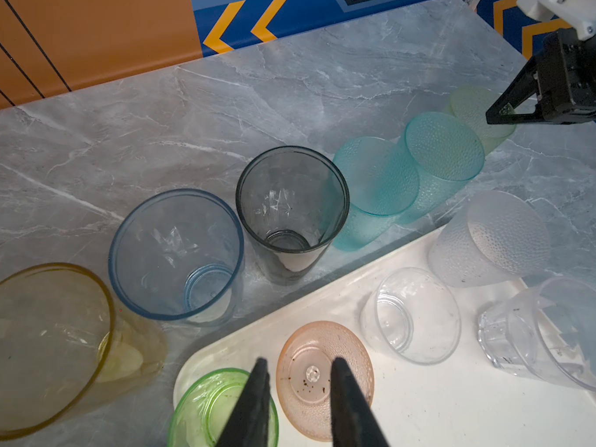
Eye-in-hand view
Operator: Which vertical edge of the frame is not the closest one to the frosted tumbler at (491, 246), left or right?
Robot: Left
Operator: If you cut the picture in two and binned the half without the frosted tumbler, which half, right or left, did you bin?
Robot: Left
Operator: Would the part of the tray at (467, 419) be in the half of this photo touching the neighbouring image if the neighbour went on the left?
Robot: No
